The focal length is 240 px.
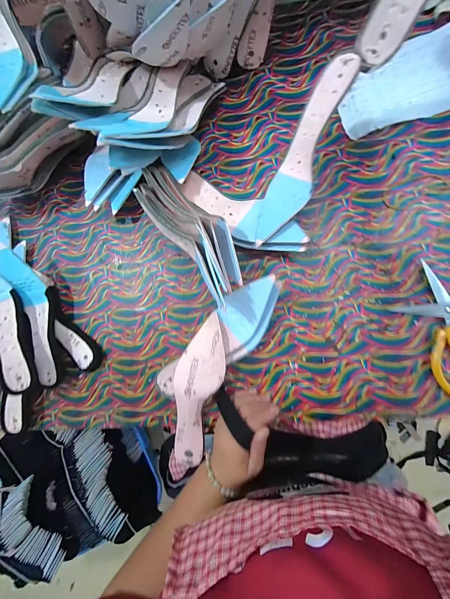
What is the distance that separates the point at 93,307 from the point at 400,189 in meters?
0.524

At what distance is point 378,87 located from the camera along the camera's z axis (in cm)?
37.0

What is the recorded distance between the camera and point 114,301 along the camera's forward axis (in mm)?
406

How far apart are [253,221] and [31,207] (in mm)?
424

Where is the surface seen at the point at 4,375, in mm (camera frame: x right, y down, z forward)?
(-329, 113, 353)

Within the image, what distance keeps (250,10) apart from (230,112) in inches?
4.50

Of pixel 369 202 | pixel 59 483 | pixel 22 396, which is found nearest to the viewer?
pixel 369 202

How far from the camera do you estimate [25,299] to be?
390mm

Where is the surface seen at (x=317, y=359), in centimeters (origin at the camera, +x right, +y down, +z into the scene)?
(13.7, 8.8, 35.0)

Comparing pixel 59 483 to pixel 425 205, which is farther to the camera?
pixel 59 483

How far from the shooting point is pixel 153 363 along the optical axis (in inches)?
15.18

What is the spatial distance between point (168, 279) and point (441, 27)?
567 mm

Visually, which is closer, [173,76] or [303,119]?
[303,119]

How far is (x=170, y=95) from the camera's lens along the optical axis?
35.2 centimetres

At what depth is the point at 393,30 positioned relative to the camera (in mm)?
247

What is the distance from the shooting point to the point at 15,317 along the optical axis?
0.382 meters

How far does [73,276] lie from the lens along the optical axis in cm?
42.1

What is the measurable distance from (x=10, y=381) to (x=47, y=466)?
2.545ft

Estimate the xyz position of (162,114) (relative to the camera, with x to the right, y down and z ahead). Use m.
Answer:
(-0.092, -0.273, 0.350)

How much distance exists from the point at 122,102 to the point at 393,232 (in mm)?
459

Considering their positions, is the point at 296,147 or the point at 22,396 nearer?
the point at 296,147

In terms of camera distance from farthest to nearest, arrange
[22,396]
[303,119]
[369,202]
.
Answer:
[22,396]
[369,202]
[303,119]

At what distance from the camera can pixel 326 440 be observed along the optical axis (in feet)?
1.318
